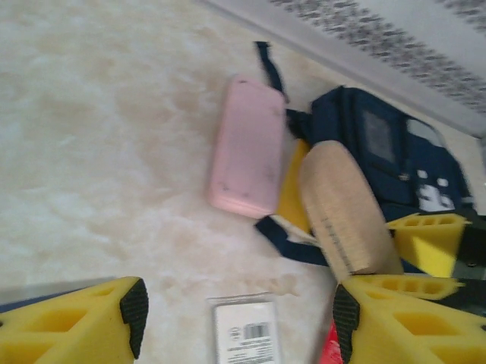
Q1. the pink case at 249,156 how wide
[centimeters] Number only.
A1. 9.2

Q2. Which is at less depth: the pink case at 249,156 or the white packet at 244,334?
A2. white packet

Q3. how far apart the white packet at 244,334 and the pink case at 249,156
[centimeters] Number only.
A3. 21.1

